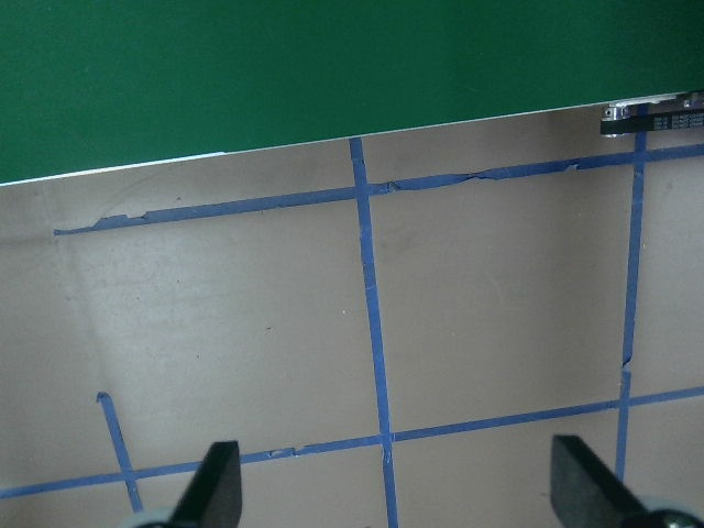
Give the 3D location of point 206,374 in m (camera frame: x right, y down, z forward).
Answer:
(-0.132, 0.099, 0.457)

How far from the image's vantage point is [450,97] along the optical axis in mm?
336

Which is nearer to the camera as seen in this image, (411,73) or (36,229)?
(411,73)

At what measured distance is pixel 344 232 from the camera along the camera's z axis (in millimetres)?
430

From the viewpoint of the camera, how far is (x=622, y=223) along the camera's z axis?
1.471 feet

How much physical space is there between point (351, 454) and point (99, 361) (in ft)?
0.806

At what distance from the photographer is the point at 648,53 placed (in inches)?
13.32

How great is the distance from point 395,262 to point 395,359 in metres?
0.093

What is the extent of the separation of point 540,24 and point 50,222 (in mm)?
390

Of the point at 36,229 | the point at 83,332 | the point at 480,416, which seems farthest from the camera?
the point at 480,416

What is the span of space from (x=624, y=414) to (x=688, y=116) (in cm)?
29.2

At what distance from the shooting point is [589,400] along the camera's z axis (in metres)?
0.499

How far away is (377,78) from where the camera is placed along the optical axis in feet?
1.083

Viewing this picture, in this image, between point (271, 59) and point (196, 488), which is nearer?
point (196, 488)

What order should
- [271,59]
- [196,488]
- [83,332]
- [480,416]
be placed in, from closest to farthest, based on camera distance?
[196,488]
[271,59]
[83,332]
[480,416]

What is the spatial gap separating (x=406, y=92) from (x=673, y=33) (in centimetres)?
18.2

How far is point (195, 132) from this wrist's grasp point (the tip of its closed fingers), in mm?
248

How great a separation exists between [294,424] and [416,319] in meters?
0.151

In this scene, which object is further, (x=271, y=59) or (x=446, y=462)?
(x=446, y=462)

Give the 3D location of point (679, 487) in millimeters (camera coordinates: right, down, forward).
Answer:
(346, 239, 541)

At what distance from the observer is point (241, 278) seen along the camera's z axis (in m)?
0.434

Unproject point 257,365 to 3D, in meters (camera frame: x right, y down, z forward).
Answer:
(-0.086, 0.091, 0.459)

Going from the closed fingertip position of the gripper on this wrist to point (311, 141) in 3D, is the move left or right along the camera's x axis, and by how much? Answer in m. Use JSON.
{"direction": "left", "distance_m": 0.040}

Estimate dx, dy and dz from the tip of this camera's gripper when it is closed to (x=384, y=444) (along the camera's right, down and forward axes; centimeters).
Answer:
(1.7, 11.7, 33.4)

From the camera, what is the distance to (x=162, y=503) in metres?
0.492

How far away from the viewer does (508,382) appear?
0.486m

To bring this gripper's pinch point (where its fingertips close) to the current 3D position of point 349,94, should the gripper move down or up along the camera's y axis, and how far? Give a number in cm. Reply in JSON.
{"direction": "up", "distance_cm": 16.8}
